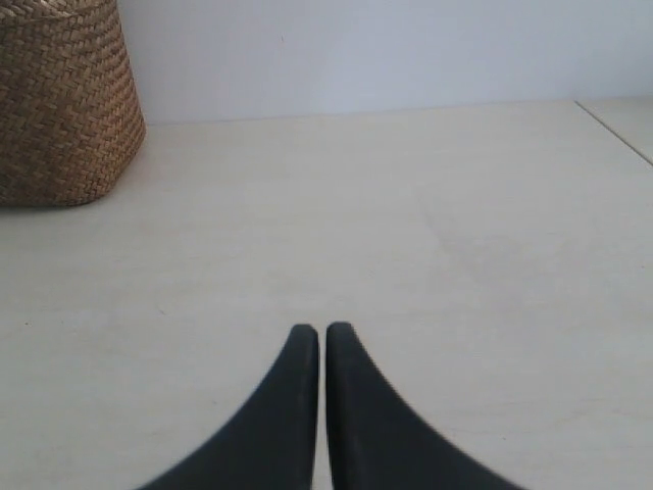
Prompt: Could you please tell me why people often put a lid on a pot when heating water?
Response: A lid keeps heat in, so the water boils sooner.

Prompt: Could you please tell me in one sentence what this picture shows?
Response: The picture shows a mostly bare, pale surface with part of a brown woven basket at the upper left and dark gripper fingers at the bottom.

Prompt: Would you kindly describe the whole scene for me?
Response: A pale, off-white surface with a few faint marks fills most of the view, with a plain light-coloured wall behind it. Part of a brown woven basket stands in the upper left corner, and a thin seam or edge runs diagonally at the upper right. Two dark, pointed gripper fingers reach in from the bottom centre, with nothing held between them.

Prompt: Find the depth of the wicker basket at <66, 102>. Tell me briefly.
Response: Depth: 44.9cm.

